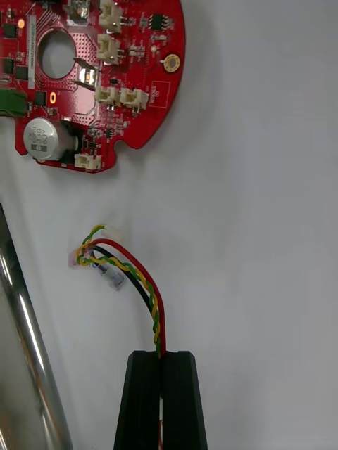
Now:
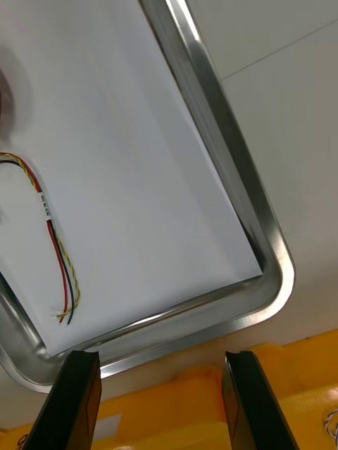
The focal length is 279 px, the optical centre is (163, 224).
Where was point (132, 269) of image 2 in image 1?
[256, 407]
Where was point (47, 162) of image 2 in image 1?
[193, 220]
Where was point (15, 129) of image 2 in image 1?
[161, 151]
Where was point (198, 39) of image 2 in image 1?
out of view
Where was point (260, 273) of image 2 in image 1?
out of view
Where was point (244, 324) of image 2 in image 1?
out of view
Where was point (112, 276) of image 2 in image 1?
[220, 407]
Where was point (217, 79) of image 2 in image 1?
out of view
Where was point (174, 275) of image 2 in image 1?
[316, 433]
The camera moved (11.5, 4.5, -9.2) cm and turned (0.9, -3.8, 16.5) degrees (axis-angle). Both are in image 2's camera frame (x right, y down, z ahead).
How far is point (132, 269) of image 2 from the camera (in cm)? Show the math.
Same point in image 1: (256, 407)
Lens distortion: small
With the camera's turn undone = (256, 407) rotated by (-0.9, 3.8, -16.5) degrees = (329, 381)
Disparity in x = 329 - 132 = 197 px
Pixels from centre = 329 - 163 = 166 px
Depth = (focal length · move right - pixels from centre · move ahead) / disparity = (279 · 11.5 - 166 · (-9.2)) / 197 = (3208.5 - (-1527.2)) / 197 = 4735.7 / 197 = 24.0 cm
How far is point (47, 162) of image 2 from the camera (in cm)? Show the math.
Same point in image 1: (193, 220)
Lens distortion: small
With the camera's turn undone = (193, 220) rotated by (-0.9, 3.8, -16.5) degrees = (210, 213)
Disparity in x = 210 - 47 = 163 px
Pixels from centre = 210 - 163 = 47 px
Depth = (focal length · move right - pixels from centre · move ahead) / disparity = (279 · 11.5 - 47 · (-9.2)) / 163 = (3208.5 - (-432.4)) / 163 = 3640.9 / 163 = 22.3 cm
